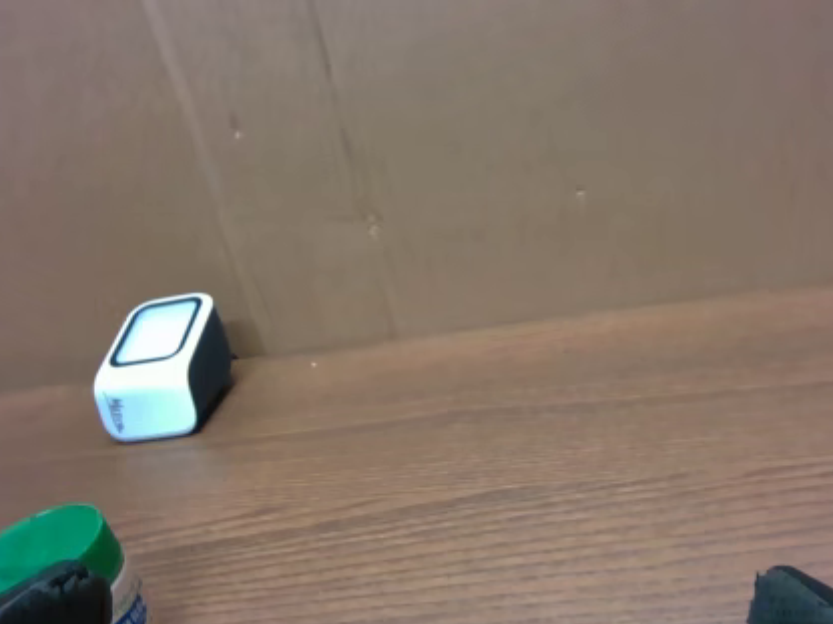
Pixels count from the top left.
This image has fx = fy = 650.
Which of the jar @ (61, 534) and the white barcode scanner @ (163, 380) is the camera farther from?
The white barcode scanner
